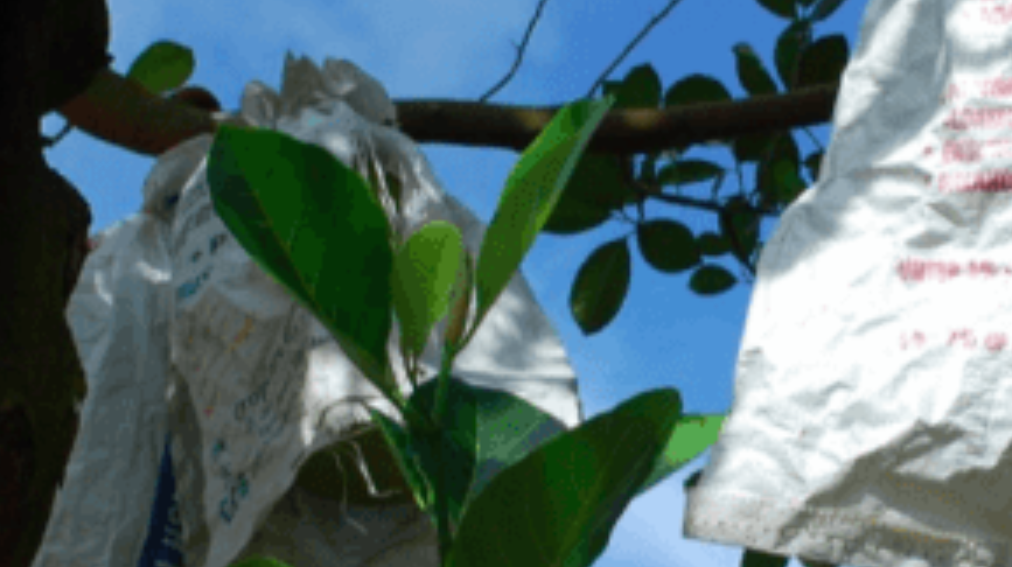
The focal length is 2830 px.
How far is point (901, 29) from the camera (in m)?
1.408
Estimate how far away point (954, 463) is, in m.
1.266
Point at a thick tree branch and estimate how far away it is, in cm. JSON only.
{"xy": [460, 117], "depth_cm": 209.3}
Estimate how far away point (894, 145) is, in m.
1.368
